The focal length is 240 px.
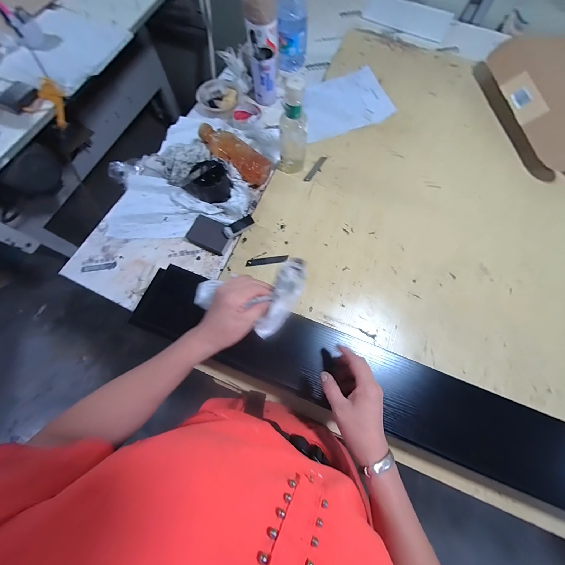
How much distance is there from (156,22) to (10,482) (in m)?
1.89

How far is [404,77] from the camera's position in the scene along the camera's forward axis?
735 mm

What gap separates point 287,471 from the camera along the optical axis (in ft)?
0.79

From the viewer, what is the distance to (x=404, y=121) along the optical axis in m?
0.69

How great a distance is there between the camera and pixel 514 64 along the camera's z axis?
65.0 centimetres

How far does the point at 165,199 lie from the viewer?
64.1cm

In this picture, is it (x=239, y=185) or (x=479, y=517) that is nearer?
(x=239, y=185)

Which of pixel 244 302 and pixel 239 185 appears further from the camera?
pixel 239 185

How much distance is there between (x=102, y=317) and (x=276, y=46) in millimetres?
1568

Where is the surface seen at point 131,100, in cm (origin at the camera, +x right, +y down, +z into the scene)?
(-88.5, -106.1, 141.0)

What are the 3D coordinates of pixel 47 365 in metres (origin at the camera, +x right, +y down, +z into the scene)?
(-1.252, 0.440, 1.286)

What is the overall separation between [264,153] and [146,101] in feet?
4.60

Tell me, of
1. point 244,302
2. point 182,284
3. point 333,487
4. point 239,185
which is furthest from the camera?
point 239,185

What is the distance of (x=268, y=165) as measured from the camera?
59.9 cm

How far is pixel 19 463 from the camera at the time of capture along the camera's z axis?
0.706ft

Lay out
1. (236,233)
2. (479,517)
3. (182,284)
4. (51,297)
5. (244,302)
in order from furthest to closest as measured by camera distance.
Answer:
(51,297) → (479,517) → (236,233) → (182,284) → (244,302)

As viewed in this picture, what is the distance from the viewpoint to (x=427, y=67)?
0.74 metres

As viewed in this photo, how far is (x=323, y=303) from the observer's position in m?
0.54

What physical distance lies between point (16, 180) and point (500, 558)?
2529 millimetres

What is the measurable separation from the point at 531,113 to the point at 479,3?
526 mm

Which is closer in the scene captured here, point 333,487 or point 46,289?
point 333,487

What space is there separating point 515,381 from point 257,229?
0.64 meters

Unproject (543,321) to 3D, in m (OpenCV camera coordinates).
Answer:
(0.555, 0.082, 0.514)
